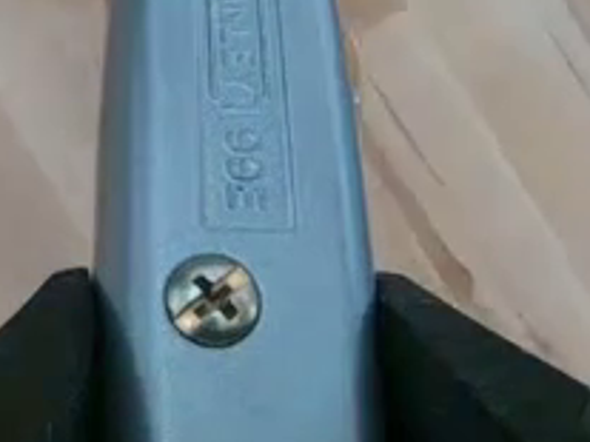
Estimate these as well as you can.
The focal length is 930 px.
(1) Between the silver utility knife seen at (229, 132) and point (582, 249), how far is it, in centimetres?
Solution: 24.4 cm
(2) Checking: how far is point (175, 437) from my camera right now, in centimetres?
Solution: 8.4 cm
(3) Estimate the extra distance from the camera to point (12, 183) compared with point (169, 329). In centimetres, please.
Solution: 14.8 cm
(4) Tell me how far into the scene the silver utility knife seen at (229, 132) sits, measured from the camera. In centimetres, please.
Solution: 9.6 cm
